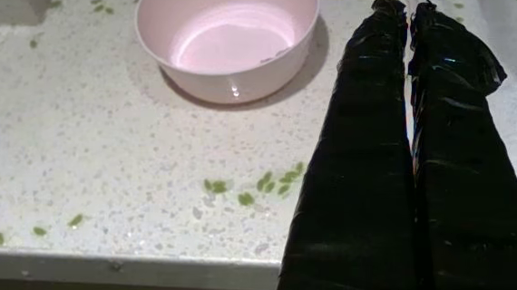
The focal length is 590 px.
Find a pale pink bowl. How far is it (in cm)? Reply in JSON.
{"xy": [229, 8], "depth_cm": 44.6}
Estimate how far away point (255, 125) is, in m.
0.377
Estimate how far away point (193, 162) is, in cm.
35.8
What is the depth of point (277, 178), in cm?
35.1
